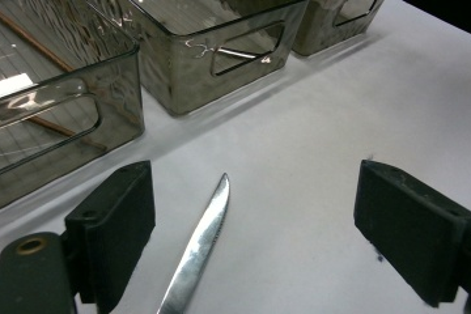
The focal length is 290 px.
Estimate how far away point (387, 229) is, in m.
0.081
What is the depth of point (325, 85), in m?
0.305
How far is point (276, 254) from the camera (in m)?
0.186
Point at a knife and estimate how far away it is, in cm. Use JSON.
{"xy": [199, 244], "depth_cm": 18.0}
